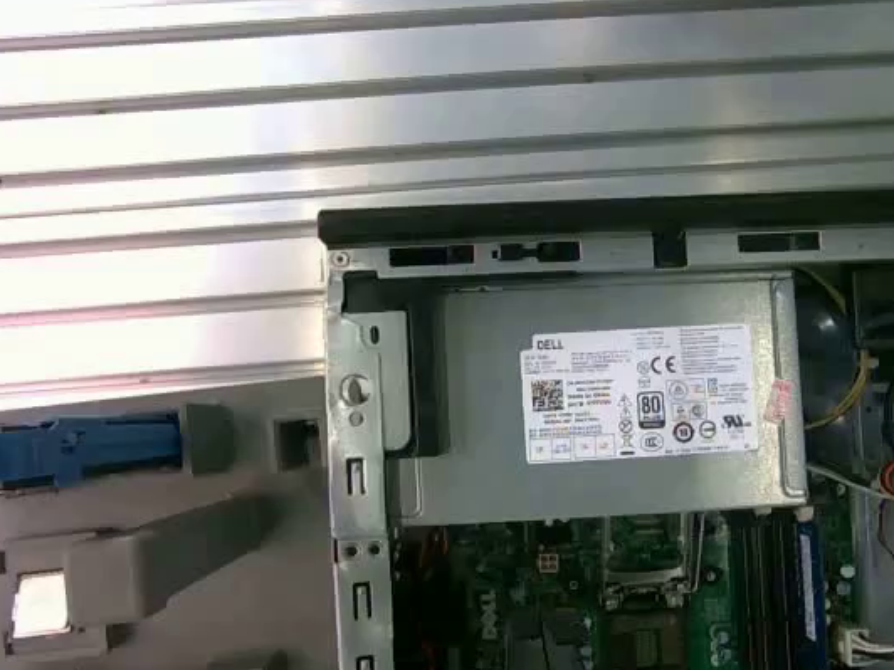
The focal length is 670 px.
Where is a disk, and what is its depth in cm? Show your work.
Location: (74, 449)
Opposite edges: (75, 419), (79, 483)
Size in pixels = √((79 − 75)² + (483 − 419)²) = 64 px
Real size ≈ 2.4 cm
Depth = focal length × real size ÷ size in pixels = 670 × 2.4 ÷ 64 = 25.1 cm
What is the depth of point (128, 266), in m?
0.378
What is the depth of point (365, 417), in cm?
20.5
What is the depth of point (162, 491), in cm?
36.4
